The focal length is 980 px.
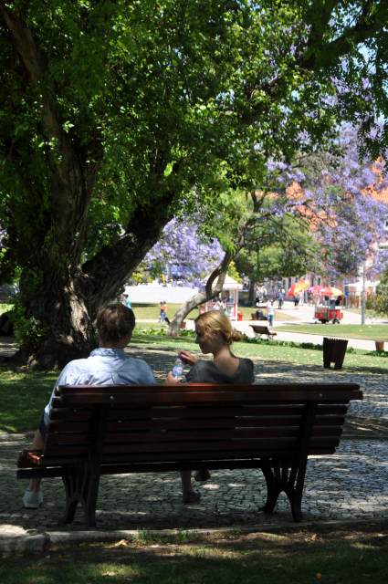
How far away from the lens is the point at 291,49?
21.3 m

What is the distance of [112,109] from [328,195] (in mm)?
21952

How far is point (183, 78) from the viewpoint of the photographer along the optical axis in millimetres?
16797

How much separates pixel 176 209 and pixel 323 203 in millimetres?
19193

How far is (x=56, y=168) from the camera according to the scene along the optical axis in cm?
1598

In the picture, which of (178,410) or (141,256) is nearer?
(178,410)

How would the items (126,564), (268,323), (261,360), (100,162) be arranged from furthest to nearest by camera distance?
(268,323)
(261,360)
(100,162)
(126,564)

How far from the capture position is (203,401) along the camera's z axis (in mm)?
5555

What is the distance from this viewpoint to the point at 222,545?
17.0ft

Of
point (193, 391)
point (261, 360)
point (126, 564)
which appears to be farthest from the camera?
point (261, 360)

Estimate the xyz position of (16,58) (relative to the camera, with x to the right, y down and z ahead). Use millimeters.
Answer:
(-2937, -3868, 16328)

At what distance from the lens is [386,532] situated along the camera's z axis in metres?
5.64

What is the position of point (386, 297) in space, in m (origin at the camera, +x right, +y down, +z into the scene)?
(10.19, 0.31, 52.09)

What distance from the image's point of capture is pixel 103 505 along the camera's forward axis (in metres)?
6.37

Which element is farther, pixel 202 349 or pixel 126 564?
pixel 202 349

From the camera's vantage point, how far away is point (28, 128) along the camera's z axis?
1515 centimetres

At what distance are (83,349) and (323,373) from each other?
572 centimetres

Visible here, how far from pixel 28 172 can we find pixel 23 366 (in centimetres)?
374

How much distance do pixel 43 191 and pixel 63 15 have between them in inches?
141

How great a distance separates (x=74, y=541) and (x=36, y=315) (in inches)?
498

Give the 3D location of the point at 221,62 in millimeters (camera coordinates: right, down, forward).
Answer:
(510, -4278, 18344)

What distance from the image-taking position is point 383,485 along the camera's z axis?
289 inches
